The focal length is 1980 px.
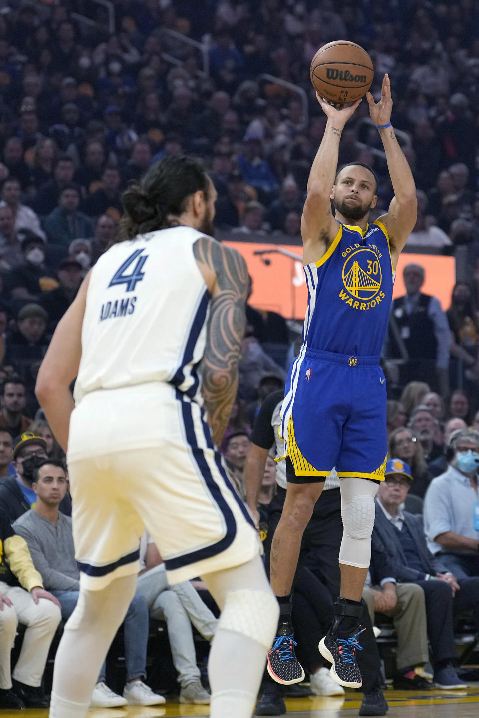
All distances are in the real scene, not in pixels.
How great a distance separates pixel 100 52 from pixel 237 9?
5.11m

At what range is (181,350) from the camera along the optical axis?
658 cm

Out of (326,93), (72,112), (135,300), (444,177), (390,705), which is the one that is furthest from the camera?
(444,177)

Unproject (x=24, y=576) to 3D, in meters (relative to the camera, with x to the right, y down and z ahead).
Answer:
(-1.48, 1.50, 13.70)

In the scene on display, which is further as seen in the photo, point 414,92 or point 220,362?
point 414,92

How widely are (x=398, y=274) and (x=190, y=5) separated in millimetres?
8510

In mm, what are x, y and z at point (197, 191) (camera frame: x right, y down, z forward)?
(-150, -604, 7129)

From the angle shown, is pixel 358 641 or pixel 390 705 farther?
pixel 390 705

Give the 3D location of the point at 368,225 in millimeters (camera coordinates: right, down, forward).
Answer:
(688, -712, 10570)

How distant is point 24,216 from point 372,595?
10.2 meters

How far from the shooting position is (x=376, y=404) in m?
9.90

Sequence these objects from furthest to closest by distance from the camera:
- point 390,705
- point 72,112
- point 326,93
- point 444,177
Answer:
1. point 444,177
2. point 72,112
3. point 390,705
4. point 326,93

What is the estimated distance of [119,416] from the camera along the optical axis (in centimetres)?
645

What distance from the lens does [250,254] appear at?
2659 centimetres

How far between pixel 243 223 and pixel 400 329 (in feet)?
11.8

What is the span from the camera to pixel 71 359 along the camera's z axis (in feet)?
23.3

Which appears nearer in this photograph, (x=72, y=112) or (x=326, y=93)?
(x=326, y=93)

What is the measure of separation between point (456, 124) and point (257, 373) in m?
13.1

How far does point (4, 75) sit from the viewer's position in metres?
28.0

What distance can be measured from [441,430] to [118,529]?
16331mm

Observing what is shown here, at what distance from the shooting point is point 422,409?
21.9m

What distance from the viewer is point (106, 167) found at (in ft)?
89.4

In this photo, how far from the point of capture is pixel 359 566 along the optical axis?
9953mm
